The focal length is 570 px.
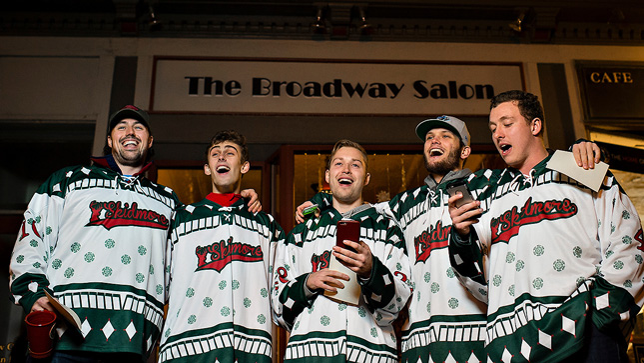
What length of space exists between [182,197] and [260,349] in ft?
14.2

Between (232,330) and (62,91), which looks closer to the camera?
(232,330)

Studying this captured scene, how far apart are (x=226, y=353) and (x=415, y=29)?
428 cm

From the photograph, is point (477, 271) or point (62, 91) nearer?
point (477, 271)

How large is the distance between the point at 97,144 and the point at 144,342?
9.91 feet

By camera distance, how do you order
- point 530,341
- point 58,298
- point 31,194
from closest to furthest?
point 530,341 < point 58,298 < point 31,194

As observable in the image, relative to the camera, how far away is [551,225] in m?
2.38

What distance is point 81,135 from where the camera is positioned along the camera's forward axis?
5609 mm

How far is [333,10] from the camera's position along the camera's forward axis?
583cm

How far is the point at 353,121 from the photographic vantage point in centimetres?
555

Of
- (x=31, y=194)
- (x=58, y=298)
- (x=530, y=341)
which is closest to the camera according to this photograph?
(x=530, y=341)

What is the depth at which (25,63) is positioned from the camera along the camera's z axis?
567cm

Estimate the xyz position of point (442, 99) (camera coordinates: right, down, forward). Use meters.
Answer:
(1.20, -0.82, 5.70)

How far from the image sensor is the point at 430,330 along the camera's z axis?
280 cm

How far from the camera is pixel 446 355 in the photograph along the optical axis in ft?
8.85

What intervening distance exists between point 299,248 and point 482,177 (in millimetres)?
1068

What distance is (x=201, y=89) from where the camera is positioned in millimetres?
5598

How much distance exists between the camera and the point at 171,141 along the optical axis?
17.5 feet

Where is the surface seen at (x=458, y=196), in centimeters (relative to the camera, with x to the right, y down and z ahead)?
(58, 6, 242)

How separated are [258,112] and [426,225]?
287cm

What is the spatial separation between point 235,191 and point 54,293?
1138mm

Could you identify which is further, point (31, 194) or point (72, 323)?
point (31, 194)

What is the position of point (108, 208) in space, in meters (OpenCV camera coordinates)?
(-1.13, 0.14, 3.01)
